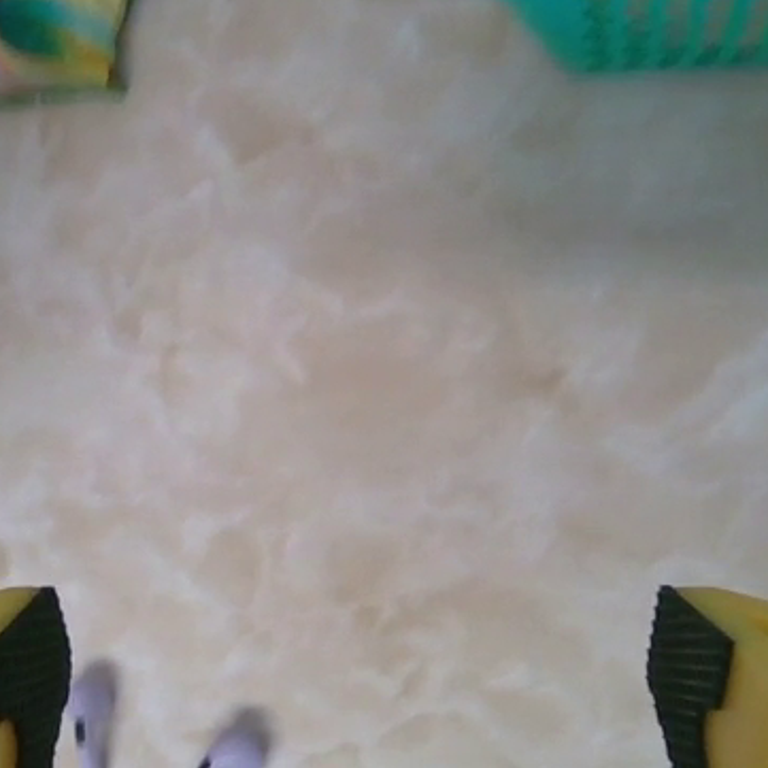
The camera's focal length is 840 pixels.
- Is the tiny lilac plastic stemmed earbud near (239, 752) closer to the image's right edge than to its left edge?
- no
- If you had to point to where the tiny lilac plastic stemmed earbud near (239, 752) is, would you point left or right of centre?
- left
